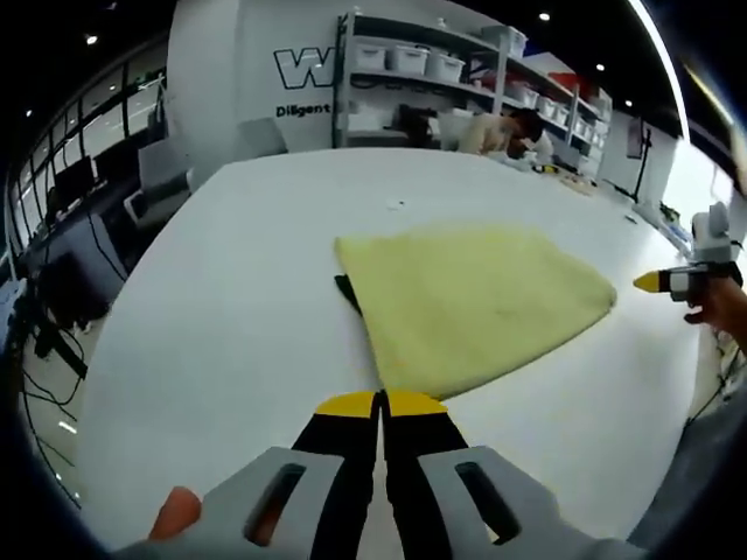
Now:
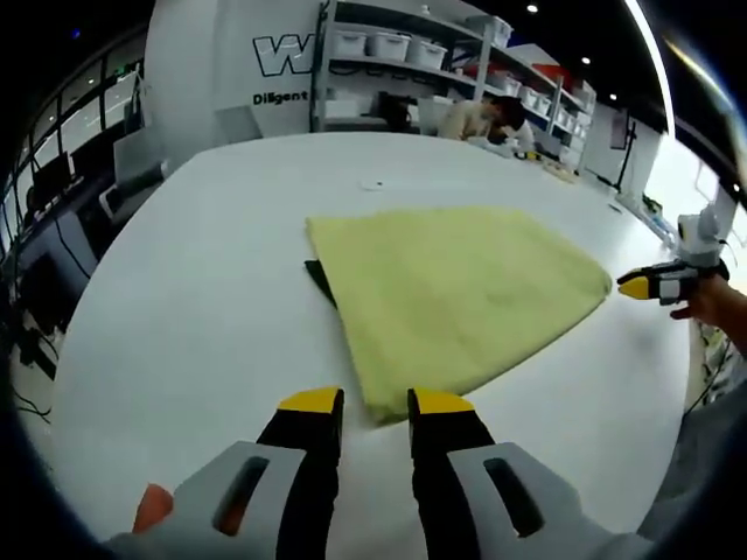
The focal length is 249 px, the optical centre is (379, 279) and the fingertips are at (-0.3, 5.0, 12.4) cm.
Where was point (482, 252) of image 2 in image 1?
[495, 269]
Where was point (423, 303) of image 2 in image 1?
[438, 316]
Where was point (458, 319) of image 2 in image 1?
[469, 330]
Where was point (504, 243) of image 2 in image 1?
[516, 260]
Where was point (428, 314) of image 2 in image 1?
[443, 326]
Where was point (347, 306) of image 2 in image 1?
[372, 319]
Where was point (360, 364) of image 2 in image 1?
[384, 369]
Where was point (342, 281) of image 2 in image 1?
[368, 296]
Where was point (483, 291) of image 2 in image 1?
[494, 305]
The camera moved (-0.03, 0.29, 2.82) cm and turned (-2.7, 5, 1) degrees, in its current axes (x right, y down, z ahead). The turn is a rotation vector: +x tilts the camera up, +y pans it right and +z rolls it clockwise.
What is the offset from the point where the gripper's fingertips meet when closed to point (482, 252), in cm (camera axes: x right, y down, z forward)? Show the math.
In image 1: (495, 269)
Lens distortion: too large to triangulate
Depth by eye ≈ 25.6 cm
Right of the camera ≈ 11.4 cm
Down from the camera ≈ -3.0 cm
From the fingertips = (right, down, depth) - fingertips = (11.4, -3.0, 25.6) - (-0.3, 5.0, 12.4) = (11.7, -8.0, 13.2) cm
Would the fingertips close on that exact spot? no
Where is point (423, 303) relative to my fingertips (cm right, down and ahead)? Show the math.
In image 1: (438, 316)
Lens distortion: small
Without the rotation = (438, 316) rotated by (2.7, -5, -1) degrees = (416, 303)
Parallax in x = 416 - 423 = -7 px, too small to triangulate
Depth by eye ≈ 18.9 cm
Right of the camera = (x - centre x) * depth / focal length = (423 - 379) * 18.9 / 249 = 3.3 cm
Down from the camera = (y - centre y) * depth / focal length = (303 - 279) * 18.9 / 249 = 1.8 cm
From the fingertips = (right, down, depth) - fingertips = (3.3, 1.8, 18.9) - (-0.3, 5.0, 12.4) = (3.6, -3.2, 6.5) cm
Would the fingertips close on that exact spot? no
